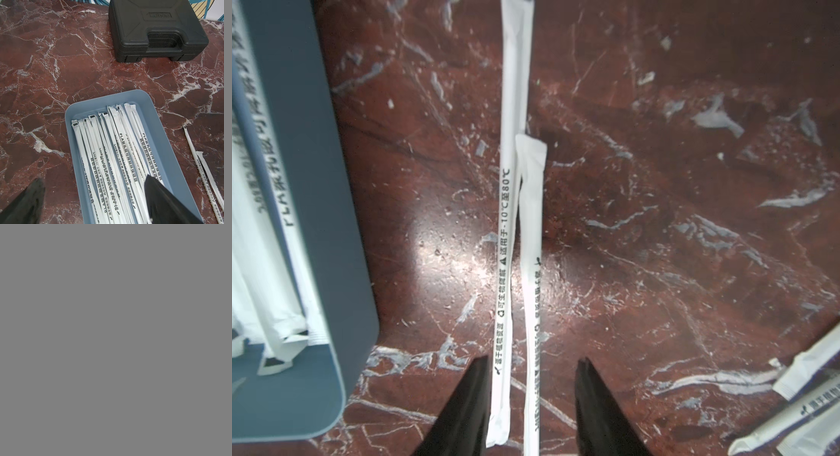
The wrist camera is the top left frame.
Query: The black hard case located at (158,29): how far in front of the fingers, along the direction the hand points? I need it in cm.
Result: 30.6
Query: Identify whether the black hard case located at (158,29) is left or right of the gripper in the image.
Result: right
